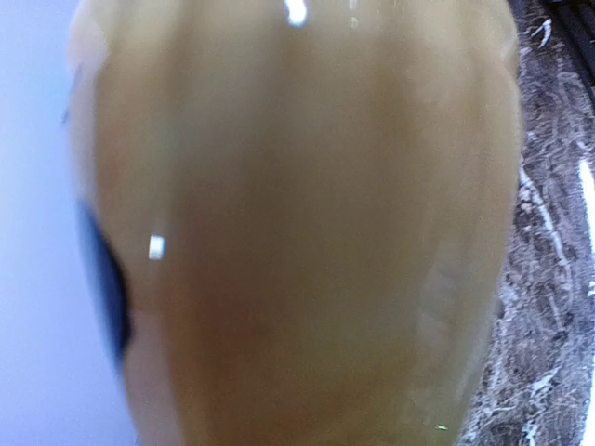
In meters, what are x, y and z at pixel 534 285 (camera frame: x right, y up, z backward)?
(0.208, -0.052, -0.213)

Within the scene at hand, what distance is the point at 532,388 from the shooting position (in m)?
0.18

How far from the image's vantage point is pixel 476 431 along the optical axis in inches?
7.91

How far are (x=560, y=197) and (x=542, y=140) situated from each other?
0.06 meters

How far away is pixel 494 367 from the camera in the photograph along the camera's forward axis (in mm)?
214

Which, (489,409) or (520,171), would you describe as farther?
(520,171)

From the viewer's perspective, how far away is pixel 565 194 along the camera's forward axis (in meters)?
0.21

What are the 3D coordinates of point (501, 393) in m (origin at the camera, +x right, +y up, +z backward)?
(0.178, -0.142, -0.201)

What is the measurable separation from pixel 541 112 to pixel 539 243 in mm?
139

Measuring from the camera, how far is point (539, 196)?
229 mm

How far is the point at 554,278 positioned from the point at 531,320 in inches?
1.61

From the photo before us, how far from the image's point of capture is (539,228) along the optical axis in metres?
0.22

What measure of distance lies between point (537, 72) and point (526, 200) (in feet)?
0.52

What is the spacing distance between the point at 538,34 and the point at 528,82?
83mm

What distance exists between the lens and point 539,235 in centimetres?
22.1

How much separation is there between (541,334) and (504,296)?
0.159ft

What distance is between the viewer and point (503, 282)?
233mm

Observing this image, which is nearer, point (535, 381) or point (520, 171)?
point (535, 381)

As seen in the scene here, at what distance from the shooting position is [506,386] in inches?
7.90

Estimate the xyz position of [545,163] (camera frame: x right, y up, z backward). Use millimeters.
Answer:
(242, 57, -231)
